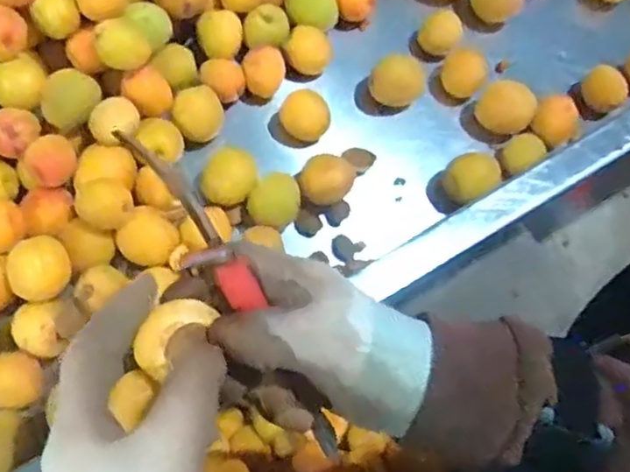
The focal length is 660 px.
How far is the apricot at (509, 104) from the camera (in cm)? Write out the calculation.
Edge pixels: (474, 107), (537, 107)
Actual size ≈ 5.0 cm
Size in pixels = 537 - 474 = 63 px
Depth = focal length · actual size / size in pixels = 660 · 5.0 / 63 = 52.4 cm
